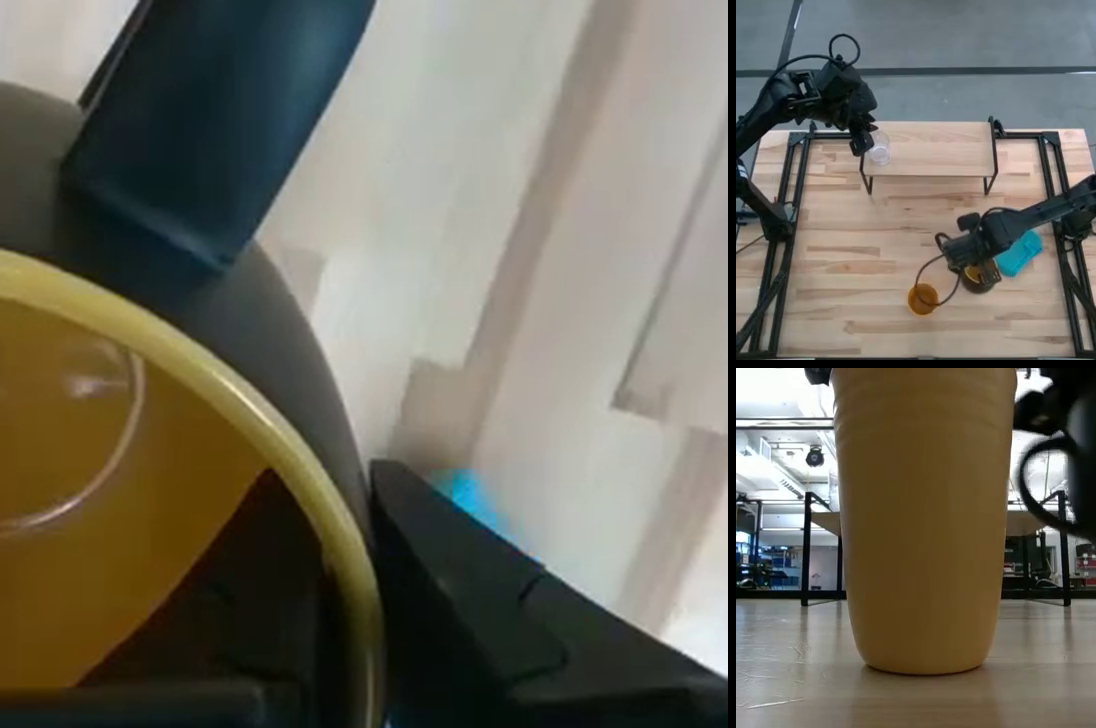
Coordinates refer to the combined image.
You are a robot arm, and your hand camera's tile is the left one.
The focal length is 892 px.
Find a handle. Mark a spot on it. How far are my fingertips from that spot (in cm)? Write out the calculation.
Where the fingertips would meet: pixel (362, 503), depth ~ 10.9 cm
Handle: pixel (224, 50), depth ~ 8.7 cm
Forward = object depth - fingertip depth = 8.7 - 10.9 = -2.2 cm
Right of the fingertips ~ -1.6 cm
Down from the fingertips ~ -4.8 cm
Distance = sqrt(forward**2 + right**2 + down**2) = sqrt((-2.2)**2 + (-1.6)**2 + (-4.8)**2) = 5.5 cm
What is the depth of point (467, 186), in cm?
22.8
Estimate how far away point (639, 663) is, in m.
0.06
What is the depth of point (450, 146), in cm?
22.5
